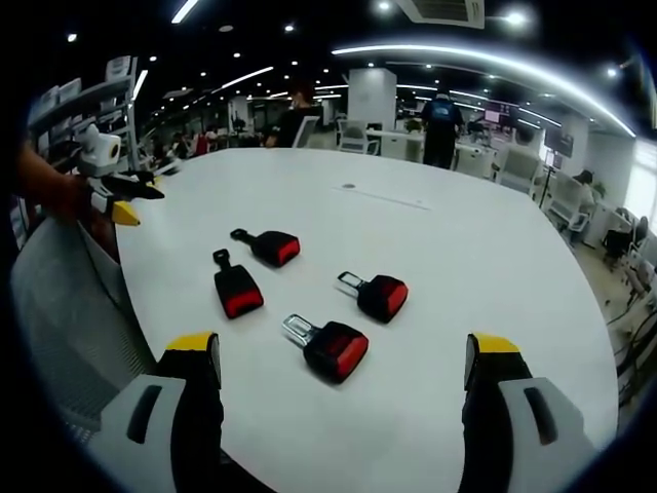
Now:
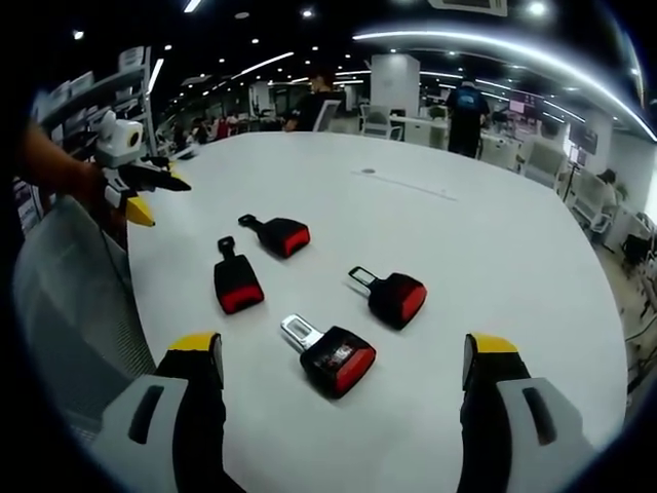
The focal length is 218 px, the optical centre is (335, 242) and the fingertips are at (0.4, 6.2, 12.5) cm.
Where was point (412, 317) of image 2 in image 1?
[397, 312]
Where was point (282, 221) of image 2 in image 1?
[274, 233]
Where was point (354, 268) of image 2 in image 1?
[342, 273]
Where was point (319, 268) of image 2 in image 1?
[310, 275]
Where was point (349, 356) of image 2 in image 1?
[347, 344]
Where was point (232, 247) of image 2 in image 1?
[227, 258]
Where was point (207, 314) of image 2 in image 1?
[210, 319]
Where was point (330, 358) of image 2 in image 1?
[331, 346]
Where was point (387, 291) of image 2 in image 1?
[373, 291]
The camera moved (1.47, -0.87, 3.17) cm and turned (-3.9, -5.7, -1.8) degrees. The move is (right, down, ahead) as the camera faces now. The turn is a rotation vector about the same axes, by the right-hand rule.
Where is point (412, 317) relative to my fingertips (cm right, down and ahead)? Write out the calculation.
Same point in image 1: (397, 312)
Lens distortion: too large to triangulate
Depth by eye ≈ 20.3 cm
Right of the camera ≈ 7.8 cm
Down from the camera ≈ 7.7 cm
From the fingertips = (right, down, depth) - fingertips = (7.8, 7.7, 20.3) - (0.4, 6.2, 12.5) = (7.4, 1.5, 7.8) cm
Between the fingers? no
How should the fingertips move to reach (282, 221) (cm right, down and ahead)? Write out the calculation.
Same point in image 1: (274, 233)
Lens distortion: too large to triangulate
Depth by eye ≈ 32.0 cm
Right of the camera ≈ -8.0 cm
Down from the camera ≈ -3.2 cm
From the fingertips = (right, down, depth) - fingertips = (-8.0, -3.2, 32.0) - (0.4, 6.2, 12.5) = (-8.4, -9.4, 19.5) cm
Between the fingers? no
